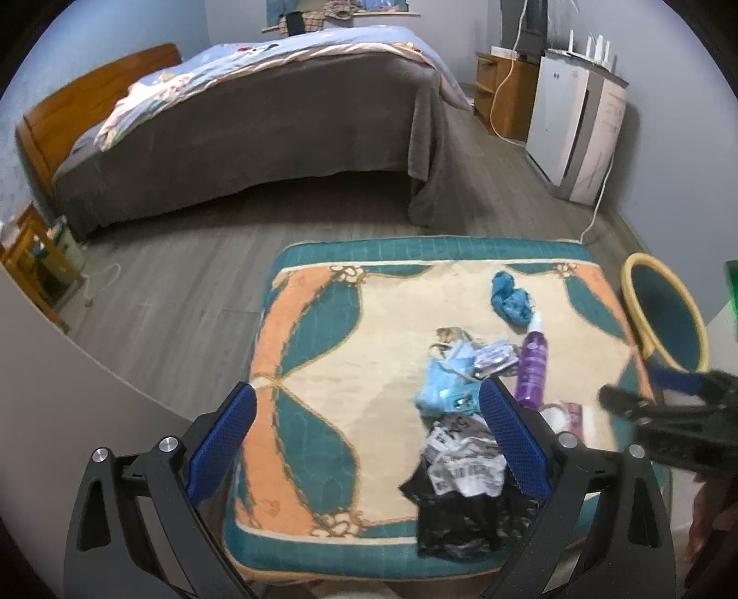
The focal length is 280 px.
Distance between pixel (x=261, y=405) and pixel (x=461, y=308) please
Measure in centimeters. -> 25.7 centimeters
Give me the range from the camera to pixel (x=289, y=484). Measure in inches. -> 8.8 inches
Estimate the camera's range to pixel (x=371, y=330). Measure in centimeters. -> 32.7 centimeters
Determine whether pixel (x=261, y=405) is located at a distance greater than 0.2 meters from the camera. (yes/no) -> yes
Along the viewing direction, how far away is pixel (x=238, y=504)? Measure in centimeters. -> 20.6 centimeters
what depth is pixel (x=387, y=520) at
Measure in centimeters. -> 20.2 centimeters
